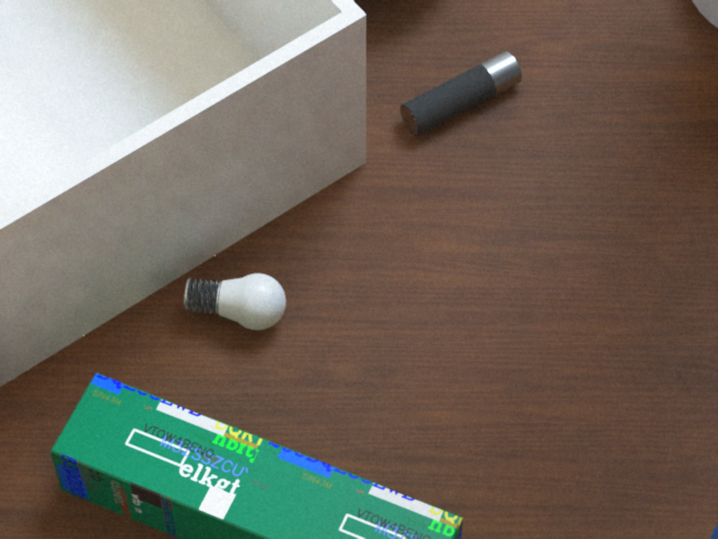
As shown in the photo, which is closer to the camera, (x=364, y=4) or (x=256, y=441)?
(x=256, y=441)

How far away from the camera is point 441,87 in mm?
1087

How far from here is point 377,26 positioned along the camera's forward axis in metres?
1.130

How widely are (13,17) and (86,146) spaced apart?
0.318ft

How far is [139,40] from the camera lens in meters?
1.122

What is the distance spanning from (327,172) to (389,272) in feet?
0.205

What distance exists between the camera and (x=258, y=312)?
1009mm

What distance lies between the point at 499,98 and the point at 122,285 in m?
0.230

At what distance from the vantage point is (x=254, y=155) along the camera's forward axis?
1.009m

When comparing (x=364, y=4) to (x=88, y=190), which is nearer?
(x=88, y=190)

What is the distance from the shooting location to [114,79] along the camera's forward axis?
110.8 cm

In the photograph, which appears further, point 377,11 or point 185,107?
point 377,11

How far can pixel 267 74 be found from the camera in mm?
964

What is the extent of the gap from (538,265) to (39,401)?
0.255m

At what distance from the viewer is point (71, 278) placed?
0.984 meters

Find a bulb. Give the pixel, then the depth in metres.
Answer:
(239,299), 1.011 metres

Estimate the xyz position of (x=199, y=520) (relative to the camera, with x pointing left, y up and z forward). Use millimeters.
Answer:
(72, -113, 941)

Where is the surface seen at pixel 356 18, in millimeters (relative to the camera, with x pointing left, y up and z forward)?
(1, 117, 980)
